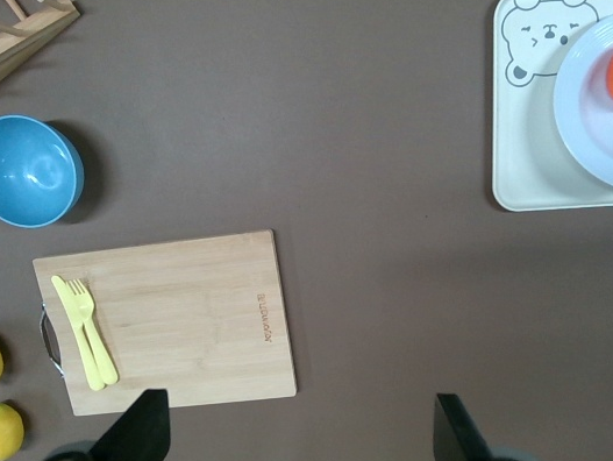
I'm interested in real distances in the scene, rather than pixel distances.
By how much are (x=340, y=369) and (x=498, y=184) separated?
13.00 inches

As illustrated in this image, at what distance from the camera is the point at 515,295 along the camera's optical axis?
592 millimetres

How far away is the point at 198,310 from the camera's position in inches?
24.37

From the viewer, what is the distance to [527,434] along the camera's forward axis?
625mm

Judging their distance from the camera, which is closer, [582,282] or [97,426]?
[582,282]

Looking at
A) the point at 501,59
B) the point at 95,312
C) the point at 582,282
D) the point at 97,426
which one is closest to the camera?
the point at 501,59

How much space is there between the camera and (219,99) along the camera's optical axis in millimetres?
582

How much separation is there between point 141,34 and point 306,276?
0.369m

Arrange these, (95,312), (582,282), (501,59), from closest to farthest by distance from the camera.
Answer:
(501,59) → (582,282) → (95,312)

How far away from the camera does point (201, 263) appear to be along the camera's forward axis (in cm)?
60.7

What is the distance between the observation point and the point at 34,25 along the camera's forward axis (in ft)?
1.875

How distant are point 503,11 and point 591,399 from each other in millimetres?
537

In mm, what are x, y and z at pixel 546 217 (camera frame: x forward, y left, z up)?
(572, -313, 18)

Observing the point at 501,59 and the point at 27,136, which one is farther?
the point at 27,136

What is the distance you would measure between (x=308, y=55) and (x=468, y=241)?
0.313 metres

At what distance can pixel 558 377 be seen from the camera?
60.7cm

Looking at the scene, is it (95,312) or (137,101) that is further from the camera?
(95,312)

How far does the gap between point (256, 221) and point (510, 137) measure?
34.2 cm

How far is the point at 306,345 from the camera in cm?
62.8

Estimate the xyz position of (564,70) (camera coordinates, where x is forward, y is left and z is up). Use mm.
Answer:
(541, -317, 196)

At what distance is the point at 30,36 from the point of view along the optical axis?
57.1 cm

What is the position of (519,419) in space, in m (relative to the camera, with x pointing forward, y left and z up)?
(0.622, -0.307, -0.273)

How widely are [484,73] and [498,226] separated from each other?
19.3cm
